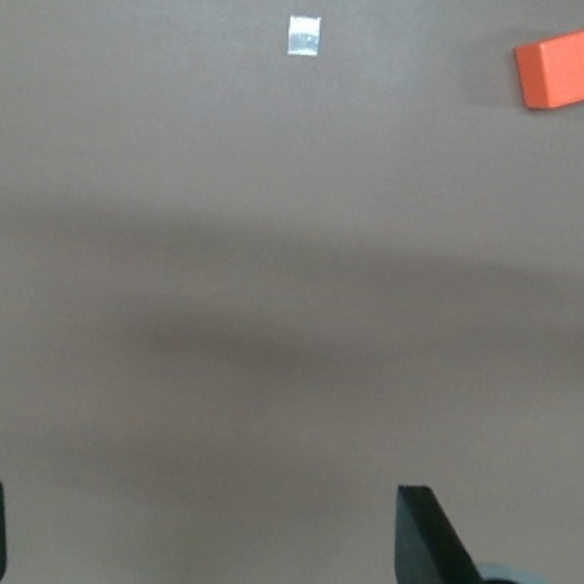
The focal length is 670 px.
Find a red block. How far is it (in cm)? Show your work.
Pixel: (565, 69)
Endpoints: (557, 36), (574, 102)
Apparent span = sqrt((574 - 557)**2 + (102 - 36)**2) = 68 px
Physical span ~ 5.1 cm
Distance = focal length * physical span / apparent span = 670 * 5.1 / 68 = 50.2 cm
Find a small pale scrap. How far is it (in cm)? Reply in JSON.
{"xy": [301, 26], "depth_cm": 52.7}
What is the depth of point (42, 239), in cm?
57.2
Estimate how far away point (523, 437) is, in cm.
60.3
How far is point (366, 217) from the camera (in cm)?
56.1
